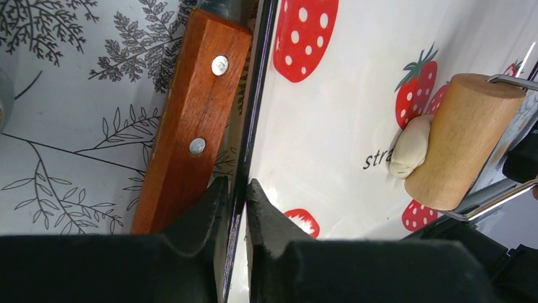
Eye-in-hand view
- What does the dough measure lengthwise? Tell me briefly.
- That's around 2.0 in.
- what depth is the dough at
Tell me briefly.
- It's 8.8 in away.
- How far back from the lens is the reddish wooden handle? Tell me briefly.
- About 4.4 in.
